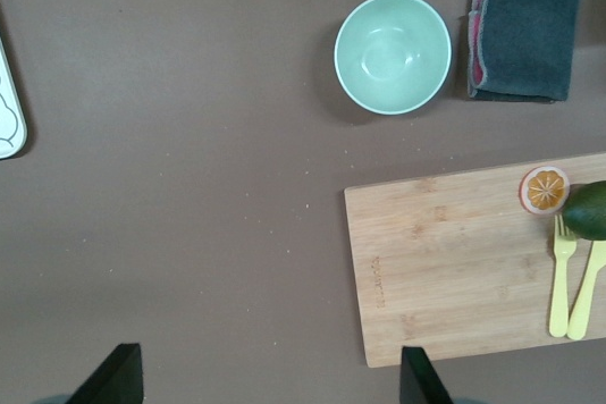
Figure out the distance from the fingertips to the green bowl at (394, 41). Measure in meters.
0.409 m
Left or right: where is the cutting board at (454, 262) relative to the jaws?
right
find the forward offset of the cutting board at (454, 262) from the fingertips along the approach axis
Measure in meters.
0.366 m
